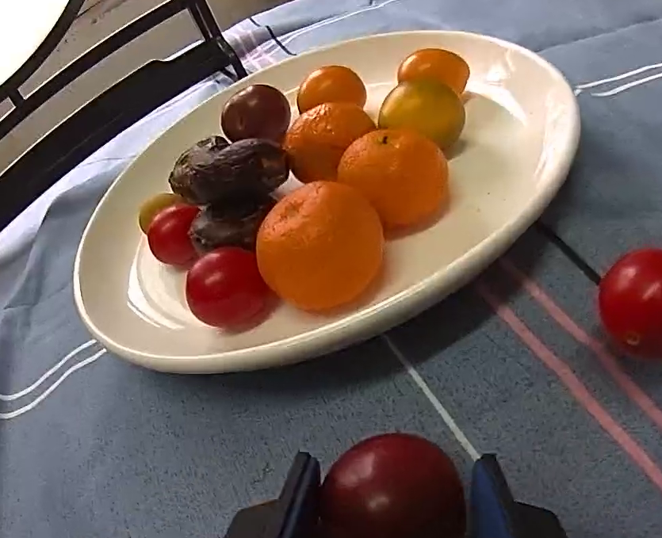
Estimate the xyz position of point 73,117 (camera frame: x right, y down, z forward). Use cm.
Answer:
(-22.8, -14.0, 37.3)

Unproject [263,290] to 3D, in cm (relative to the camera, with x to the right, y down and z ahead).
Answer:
(-2.5, 0.8, 18.1)

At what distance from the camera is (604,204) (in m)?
0.174

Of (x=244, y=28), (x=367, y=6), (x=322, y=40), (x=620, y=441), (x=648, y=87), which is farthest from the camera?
(x=244, y=28)

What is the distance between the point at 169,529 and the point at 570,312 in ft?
0.524

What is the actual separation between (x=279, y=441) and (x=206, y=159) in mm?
119

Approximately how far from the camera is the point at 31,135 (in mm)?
946

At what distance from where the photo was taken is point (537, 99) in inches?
8.13

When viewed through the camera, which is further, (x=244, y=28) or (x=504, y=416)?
(x=244, y=28)

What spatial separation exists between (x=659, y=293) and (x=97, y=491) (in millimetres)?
208

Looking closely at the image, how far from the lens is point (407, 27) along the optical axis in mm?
392

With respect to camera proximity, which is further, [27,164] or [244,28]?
[244,28]

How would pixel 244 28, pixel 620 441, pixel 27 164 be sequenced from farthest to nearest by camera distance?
1. pixel 244 28
2. pixel 27 164
3. pixel 620 441

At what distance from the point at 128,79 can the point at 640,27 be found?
1.365ft

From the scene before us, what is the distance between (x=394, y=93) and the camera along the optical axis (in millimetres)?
212

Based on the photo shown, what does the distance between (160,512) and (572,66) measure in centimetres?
32.9

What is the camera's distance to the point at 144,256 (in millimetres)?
248

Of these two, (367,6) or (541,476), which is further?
(367,6)

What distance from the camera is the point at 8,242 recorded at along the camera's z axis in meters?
0.398

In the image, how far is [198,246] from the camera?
0.203 meters

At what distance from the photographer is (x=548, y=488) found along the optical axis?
0.115m

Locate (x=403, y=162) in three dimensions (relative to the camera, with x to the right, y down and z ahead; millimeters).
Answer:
(26, -41, 179)

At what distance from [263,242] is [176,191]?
130 millimetres
